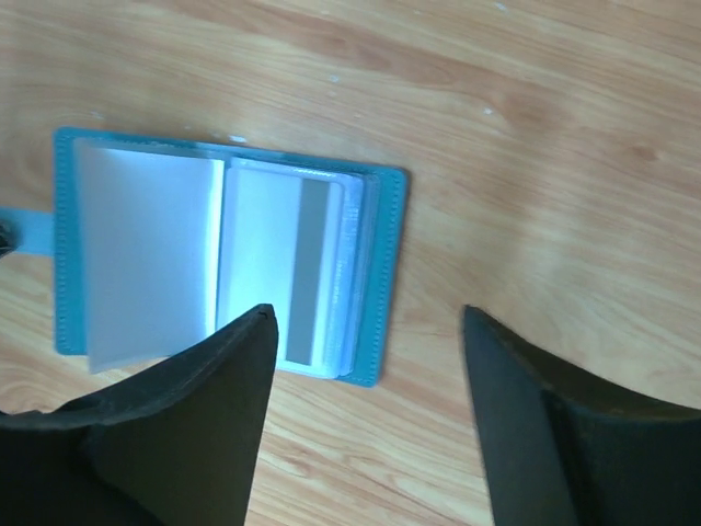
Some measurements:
Q1. Q: distance between the spot at (129, 213) and the spot at (459, 76) (centimeters)?
A1. It comes to 15.7 cm.

Q2. Depth-wise, which is further back, the spot at (35, 61) or the spot at (459, 76)?
A2. The farther one is the spot at (35, 61).

Q3. Need to know how much deeper the spot at (69, 381) is than the spot at (330, 121). I need it in centimeters.
A3. My estimate is 7.3 cm.

Q4. The spot at (129, 213) is how far from the camera (centimeters)?
A4. 21.5 cm, roughly.

Q5. Which is further off, the spot at (655, 149) or the spot at (308, 439)?
A5. The spot at (308, 439) is more distant.

Q6. I'm wondering how far the spot at (655, 149) is from the spot at (330, 121). I need it in centimeters.
A6. Straight line: 13.5 cm.

Q7. How far apart are the spot at (35, 61) and the spot at (69, 381) in real space, point to point (centimeters)?
A7. It comes to 17.8 cm.

